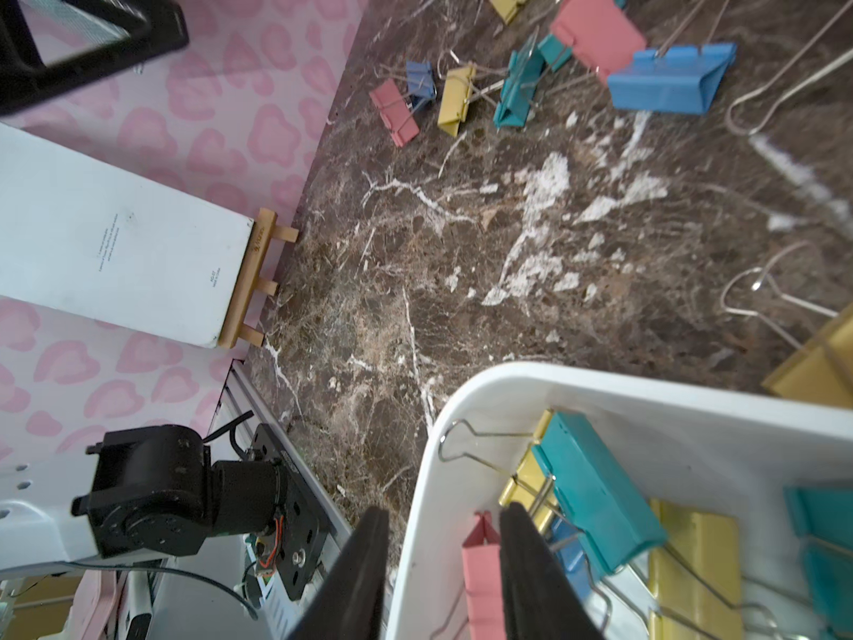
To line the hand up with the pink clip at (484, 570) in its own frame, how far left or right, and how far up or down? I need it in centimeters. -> Right 1.9 cm, then down 6.6 cm.
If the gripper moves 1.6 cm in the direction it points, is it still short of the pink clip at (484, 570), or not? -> Yes.
